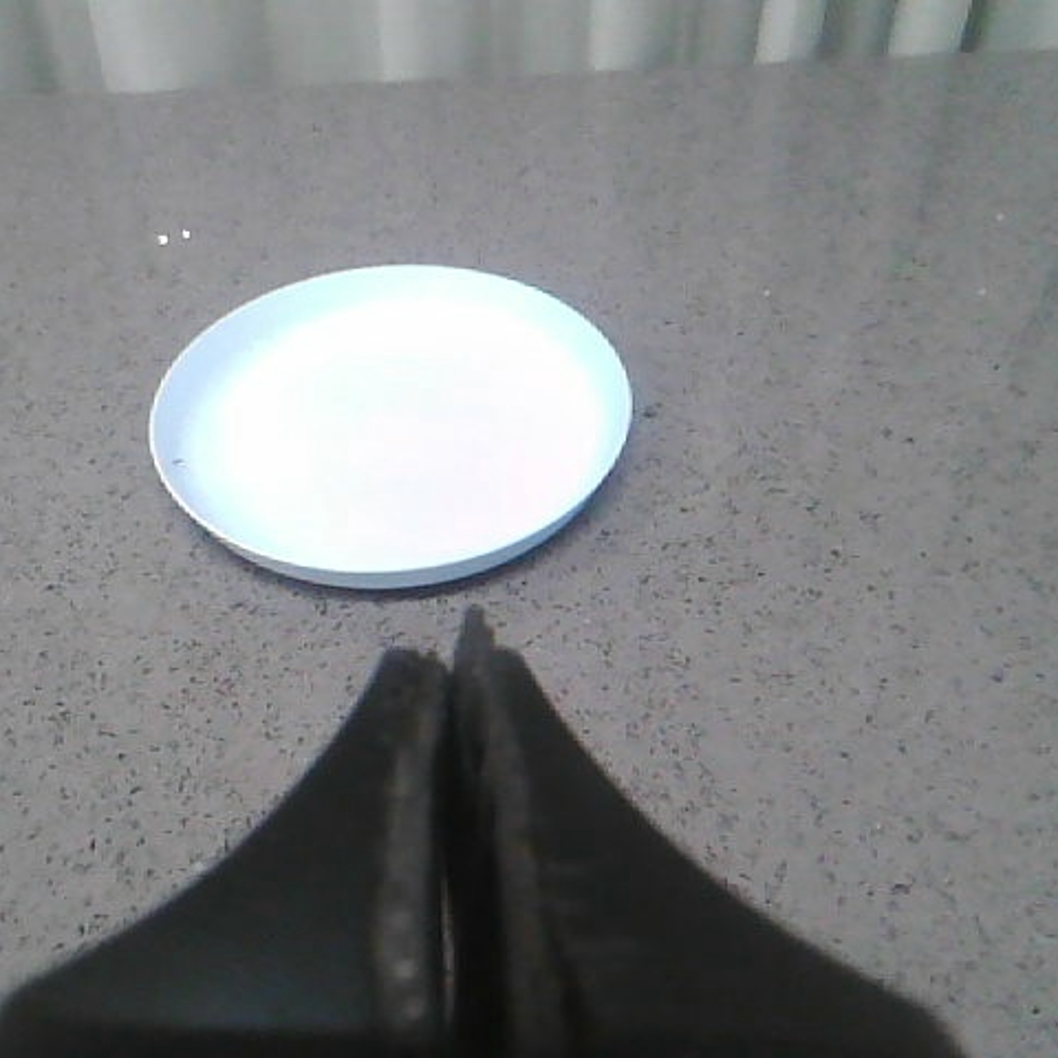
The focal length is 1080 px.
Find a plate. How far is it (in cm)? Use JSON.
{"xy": [397, 424], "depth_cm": 44.0}
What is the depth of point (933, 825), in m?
0.303
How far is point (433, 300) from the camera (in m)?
0.486
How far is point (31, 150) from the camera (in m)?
0.635
